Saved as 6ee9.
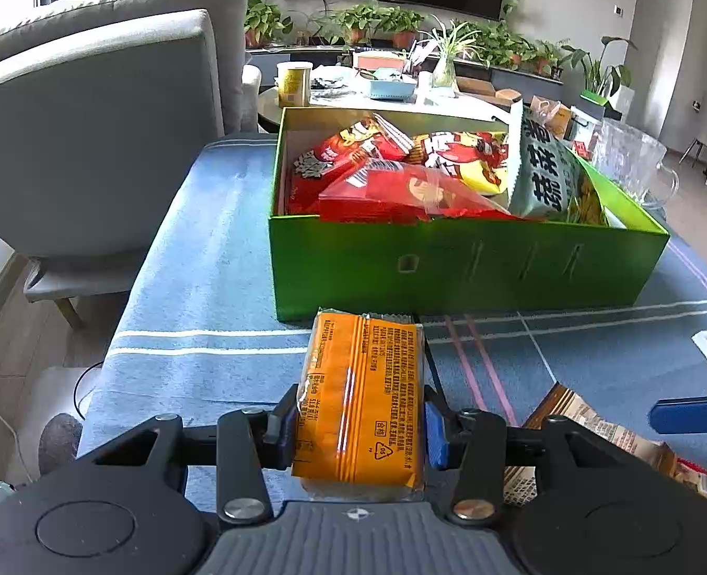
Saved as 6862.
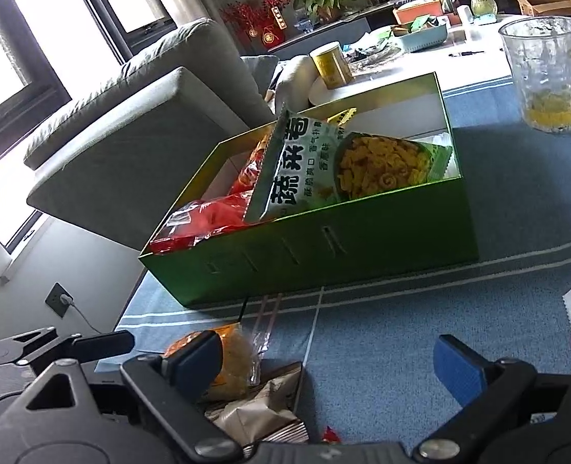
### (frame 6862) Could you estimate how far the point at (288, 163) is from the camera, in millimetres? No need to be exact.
258mm

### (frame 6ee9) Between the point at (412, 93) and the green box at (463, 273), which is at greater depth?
the point at (412, 93)

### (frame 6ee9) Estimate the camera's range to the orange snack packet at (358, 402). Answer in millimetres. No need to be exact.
121mm

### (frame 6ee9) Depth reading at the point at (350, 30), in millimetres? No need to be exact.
1959mm

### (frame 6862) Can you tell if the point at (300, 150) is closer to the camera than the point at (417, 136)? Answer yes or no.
yes

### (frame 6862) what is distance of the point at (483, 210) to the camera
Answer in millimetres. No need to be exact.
257mm

